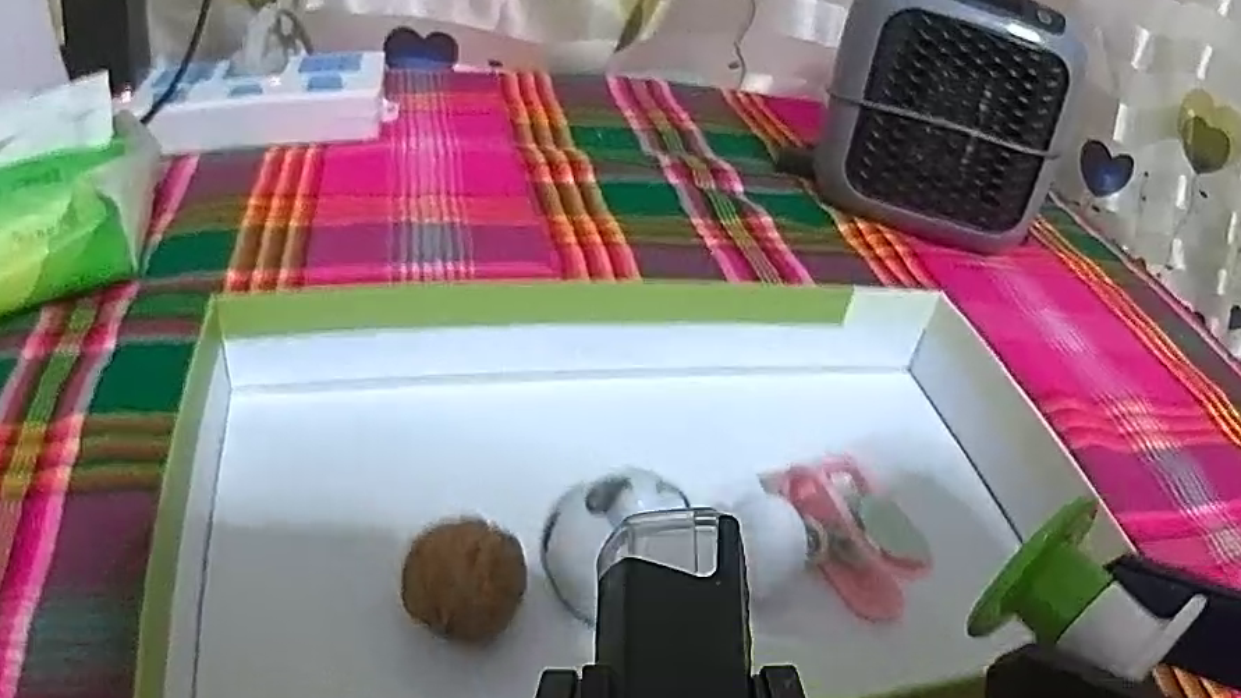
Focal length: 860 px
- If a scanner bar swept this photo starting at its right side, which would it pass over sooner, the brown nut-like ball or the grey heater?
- The grey heater.
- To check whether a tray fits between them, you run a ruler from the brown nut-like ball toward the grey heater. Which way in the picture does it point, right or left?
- Right.
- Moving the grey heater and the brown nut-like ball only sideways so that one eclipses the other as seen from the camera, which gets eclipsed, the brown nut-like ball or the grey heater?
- The grey heater.
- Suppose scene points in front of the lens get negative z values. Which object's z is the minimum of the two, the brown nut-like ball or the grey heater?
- The grey heater.
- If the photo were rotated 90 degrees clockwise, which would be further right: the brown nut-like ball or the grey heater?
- The grey heater.
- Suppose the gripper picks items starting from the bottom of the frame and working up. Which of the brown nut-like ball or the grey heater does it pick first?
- The brown nut-like ball.
